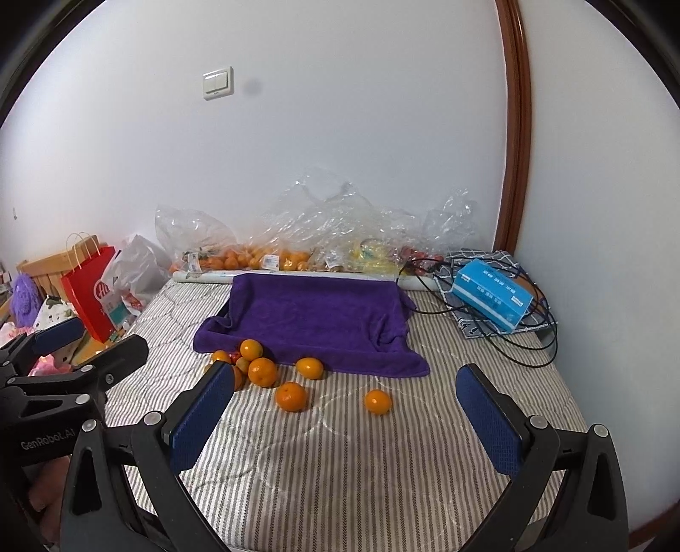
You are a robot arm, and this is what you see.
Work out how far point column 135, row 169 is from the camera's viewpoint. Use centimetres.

About 56.1 centimetres

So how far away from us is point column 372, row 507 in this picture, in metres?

About 0.213 metres

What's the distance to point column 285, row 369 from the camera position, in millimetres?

About 391 millimetres

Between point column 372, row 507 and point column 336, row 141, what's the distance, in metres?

About 0.694 metres

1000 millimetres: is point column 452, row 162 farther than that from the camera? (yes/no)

No

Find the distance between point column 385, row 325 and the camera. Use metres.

About 0.461 metres

